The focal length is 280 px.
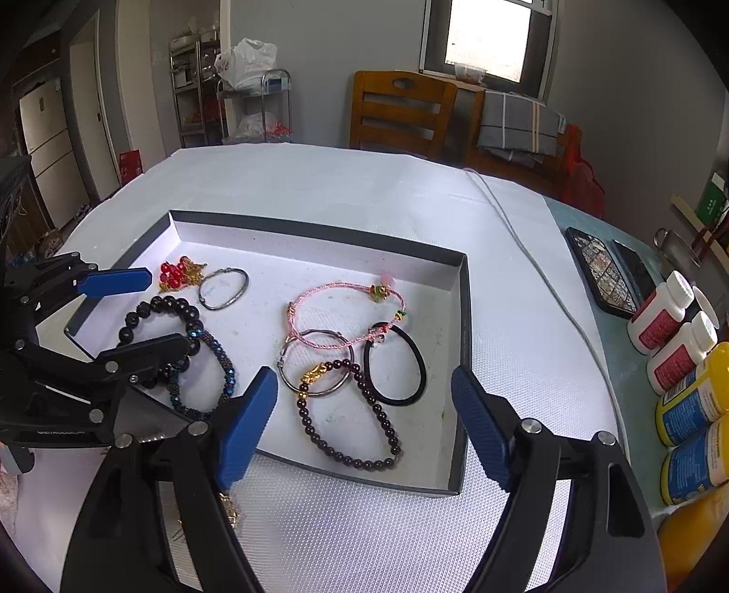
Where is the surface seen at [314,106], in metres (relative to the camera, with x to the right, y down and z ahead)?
(-0.216, -0.835, 1.028)

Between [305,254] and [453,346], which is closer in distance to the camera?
[453,346]

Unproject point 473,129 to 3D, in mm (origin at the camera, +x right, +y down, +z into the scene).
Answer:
(391, -597, 827)

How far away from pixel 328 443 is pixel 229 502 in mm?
70

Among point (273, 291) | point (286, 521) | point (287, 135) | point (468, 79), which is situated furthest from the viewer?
point (287, 135)

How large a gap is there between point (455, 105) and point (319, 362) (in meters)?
1.064

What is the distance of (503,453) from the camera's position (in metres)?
0.063

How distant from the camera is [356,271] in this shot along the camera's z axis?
240 mm

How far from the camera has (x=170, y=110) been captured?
1.570 metres

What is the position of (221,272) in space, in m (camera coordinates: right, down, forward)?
(-0.129, -0.022, 0.231)

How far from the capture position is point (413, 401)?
16.5 centimetres

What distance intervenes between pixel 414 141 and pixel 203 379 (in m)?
1.079

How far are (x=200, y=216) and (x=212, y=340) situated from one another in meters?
0.134

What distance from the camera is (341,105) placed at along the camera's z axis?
3.335 ft

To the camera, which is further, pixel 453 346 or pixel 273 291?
pixel 273 291

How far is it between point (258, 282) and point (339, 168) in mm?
261

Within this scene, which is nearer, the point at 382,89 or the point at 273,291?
the point at 273,291

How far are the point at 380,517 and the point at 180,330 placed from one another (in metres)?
0.191

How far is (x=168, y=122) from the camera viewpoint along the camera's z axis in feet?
5.322

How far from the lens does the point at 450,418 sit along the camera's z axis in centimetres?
14.9

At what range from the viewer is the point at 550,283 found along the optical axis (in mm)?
252

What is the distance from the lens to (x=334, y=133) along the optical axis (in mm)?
1120

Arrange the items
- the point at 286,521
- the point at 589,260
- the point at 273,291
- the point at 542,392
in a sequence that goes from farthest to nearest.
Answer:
the point at 589,260 > the point at 273,291 > the point at 542,392 > the point at 286,521
